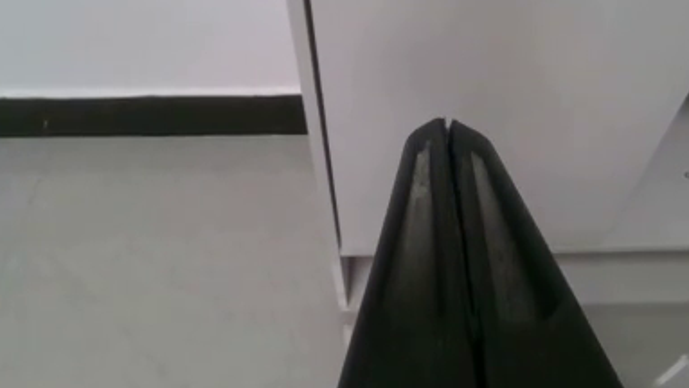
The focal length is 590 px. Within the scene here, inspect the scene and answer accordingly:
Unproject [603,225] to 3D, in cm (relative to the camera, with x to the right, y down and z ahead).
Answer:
(18.8, 2.3, 41.5)

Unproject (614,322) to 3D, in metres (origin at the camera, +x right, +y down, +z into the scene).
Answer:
(0.257, 0.123, 0.547)

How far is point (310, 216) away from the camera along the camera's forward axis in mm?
613

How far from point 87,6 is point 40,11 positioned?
1.76 inches

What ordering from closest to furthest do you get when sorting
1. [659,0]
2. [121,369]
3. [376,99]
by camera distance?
[659,0] < [376,99] < [121,369]

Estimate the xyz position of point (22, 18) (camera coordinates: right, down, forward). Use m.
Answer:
(-0.294, -0.162, 0.566)

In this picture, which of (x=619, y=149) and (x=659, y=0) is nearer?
(x=659, y=0)

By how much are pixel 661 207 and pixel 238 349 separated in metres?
0.383

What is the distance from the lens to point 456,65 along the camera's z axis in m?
0.290

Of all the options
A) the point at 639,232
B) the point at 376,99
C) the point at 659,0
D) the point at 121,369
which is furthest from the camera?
the point at 121,369

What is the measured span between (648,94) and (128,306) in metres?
0.484

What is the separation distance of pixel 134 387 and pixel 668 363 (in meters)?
0.478

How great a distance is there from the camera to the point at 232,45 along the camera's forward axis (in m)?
0.575

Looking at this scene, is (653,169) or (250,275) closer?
(653,169)

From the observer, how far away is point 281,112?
24.94 inches

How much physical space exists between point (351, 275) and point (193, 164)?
0.237m

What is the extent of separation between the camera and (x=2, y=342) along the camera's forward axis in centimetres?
57.3

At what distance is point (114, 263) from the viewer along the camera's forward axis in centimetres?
60.3

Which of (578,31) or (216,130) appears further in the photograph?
(216,130)

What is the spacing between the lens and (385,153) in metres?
0.348

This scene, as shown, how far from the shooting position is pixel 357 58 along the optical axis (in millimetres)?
287

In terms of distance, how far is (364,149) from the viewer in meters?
0.346

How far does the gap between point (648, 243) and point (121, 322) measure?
46.6 cm
